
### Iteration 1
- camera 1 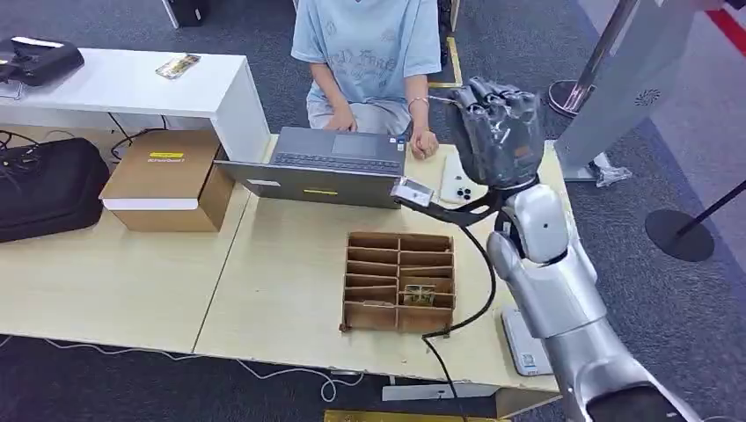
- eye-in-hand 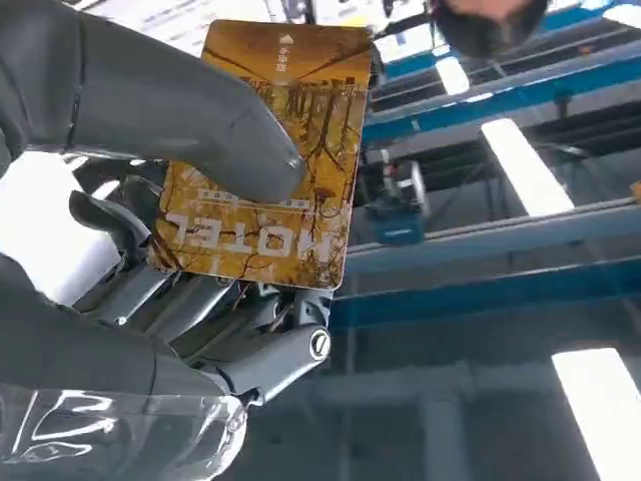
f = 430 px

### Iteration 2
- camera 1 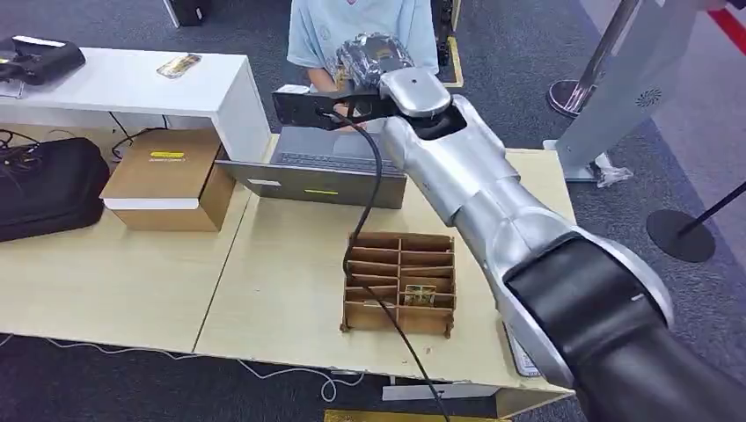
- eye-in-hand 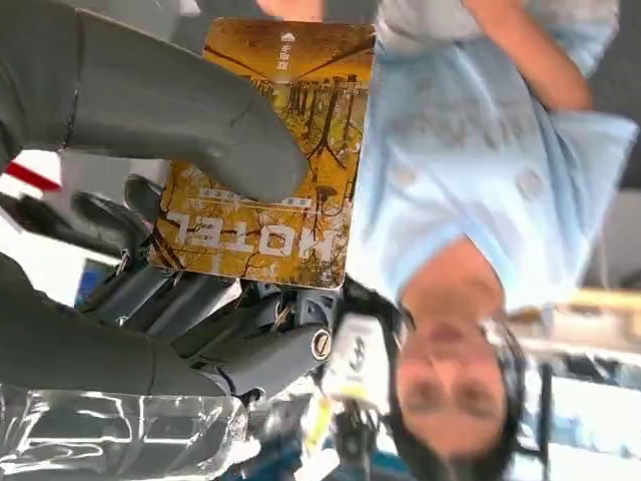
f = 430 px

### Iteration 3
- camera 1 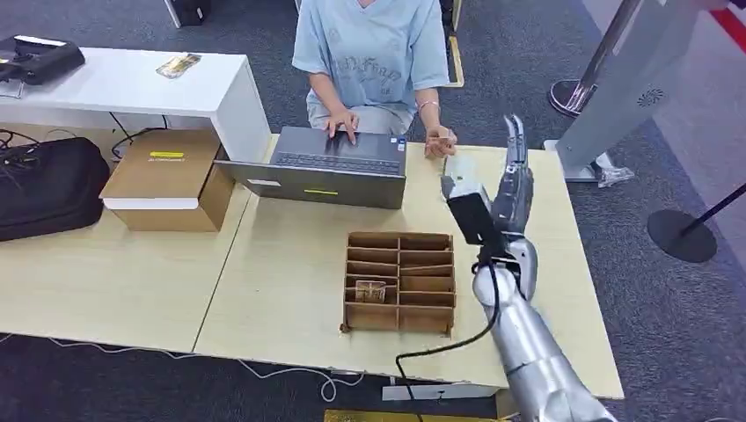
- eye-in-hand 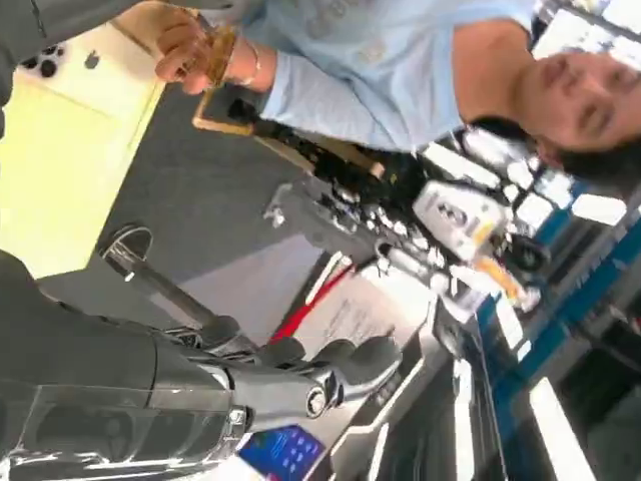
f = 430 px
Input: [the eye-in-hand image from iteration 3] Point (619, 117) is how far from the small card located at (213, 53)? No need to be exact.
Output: 60 cm
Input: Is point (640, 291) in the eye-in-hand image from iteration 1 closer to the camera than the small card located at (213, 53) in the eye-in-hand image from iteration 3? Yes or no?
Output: no
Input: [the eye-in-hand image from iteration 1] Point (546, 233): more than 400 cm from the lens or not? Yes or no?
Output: no
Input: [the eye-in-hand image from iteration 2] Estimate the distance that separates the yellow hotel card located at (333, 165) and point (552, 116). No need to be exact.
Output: 72 cm
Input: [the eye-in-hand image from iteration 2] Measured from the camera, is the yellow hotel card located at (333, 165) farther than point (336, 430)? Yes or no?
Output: no
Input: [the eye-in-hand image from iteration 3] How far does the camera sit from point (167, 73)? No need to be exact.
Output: 47 cm
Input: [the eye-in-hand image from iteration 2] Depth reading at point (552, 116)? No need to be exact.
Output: 71 cm
